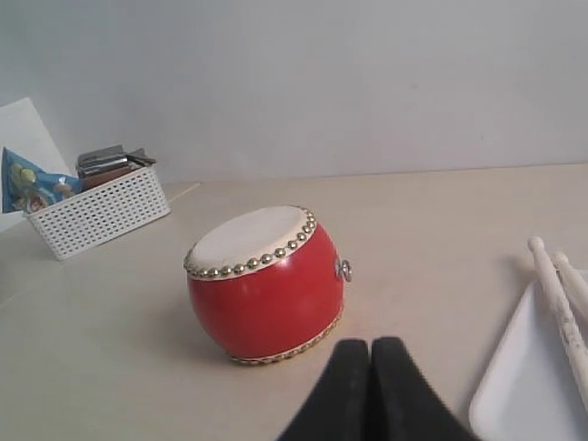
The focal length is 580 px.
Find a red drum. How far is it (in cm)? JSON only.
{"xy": [266, 273], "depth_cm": 47.6}
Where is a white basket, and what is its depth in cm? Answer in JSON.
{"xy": [131, 201], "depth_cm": 100.8}
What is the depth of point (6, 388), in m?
0.627
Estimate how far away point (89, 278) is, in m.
0.865
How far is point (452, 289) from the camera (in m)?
0.540
